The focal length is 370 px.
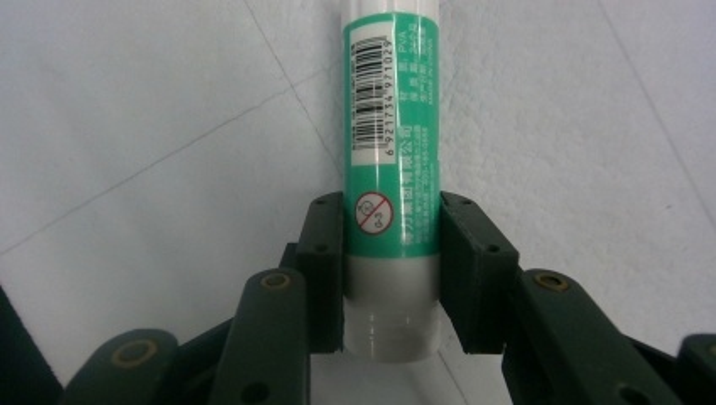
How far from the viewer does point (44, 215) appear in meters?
0.111

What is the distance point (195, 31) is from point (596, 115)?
0.409 feet

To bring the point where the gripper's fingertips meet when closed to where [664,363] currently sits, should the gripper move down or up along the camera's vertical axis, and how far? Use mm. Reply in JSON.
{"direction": "down", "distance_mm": 19}

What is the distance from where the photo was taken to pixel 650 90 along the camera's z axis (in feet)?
0.369

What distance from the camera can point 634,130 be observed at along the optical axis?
113 millimetres

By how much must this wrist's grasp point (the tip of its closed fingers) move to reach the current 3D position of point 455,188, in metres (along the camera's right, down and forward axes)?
(0.021, -0.011, 0.001)

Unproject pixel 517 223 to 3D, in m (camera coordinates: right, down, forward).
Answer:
(0.050, 0.007, 0.114)

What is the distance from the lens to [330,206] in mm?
87

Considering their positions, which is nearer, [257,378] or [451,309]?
[257,378]

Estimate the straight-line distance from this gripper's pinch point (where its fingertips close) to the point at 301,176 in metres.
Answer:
0.030

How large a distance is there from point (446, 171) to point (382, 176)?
43mm

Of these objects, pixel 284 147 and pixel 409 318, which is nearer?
pixel 409 318

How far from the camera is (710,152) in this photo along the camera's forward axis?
114 mm

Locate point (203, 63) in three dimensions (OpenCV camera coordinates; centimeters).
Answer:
(-4.6, -4.2, 10.9)

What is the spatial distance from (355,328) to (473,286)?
0.091ft

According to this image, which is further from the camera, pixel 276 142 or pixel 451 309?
pixel 276 142

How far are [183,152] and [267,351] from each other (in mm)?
81

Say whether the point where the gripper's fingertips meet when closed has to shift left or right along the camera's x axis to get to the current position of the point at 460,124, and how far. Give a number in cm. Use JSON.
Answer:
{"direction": "right", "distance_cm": 2.2}

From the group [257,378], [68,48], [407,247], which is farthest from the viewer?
[68,48]

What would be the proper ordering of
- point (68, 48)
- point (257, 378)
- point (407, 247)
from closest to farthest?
point (257, 378)
point (407, 247)
point (68, 48)

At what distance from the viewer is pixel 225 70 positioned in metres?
0.110

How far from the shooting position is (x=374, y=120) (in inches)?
3.01

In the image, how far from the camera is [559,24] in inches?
4.35

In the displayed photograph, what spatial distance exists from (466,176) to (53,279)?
0.431 feet

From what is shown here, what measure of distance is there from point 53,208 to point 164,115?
4.5 cm

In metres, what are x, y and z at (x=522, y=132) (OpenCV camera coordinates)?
(0.051, -0.021, 0.112)

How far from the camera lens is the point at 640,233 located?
11.5 cm
